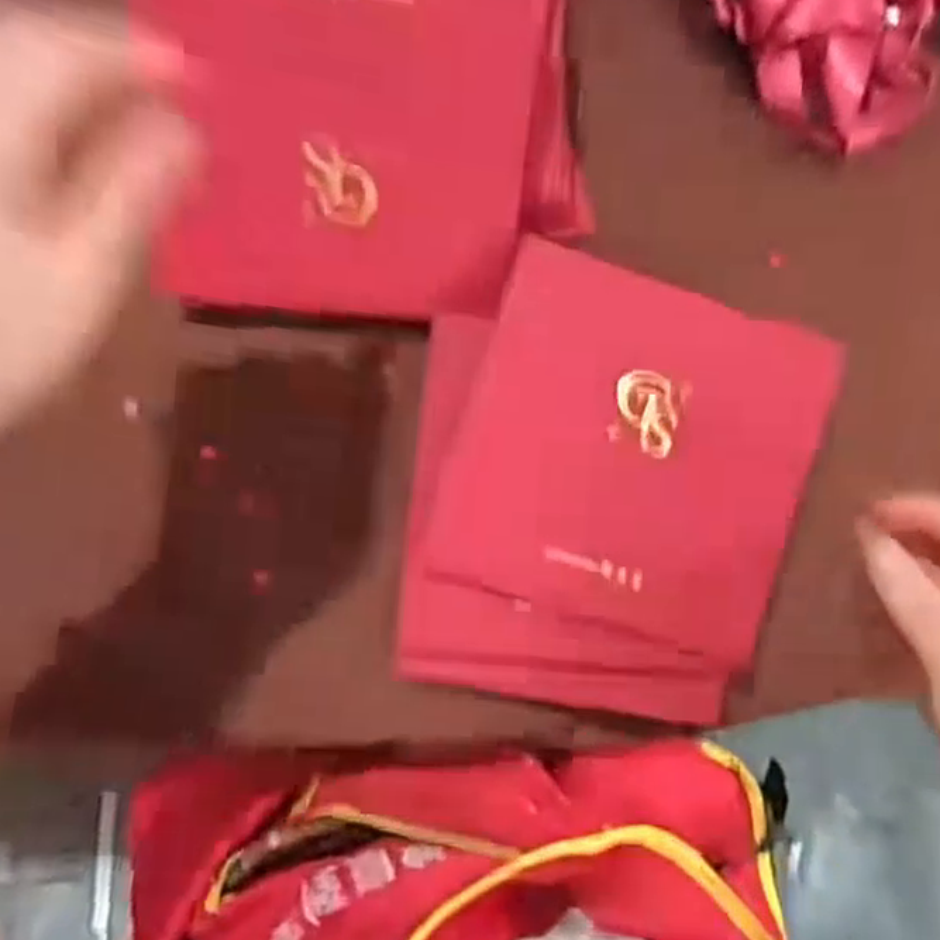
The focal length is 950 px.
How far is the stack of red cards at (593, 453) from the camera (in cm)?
40.0
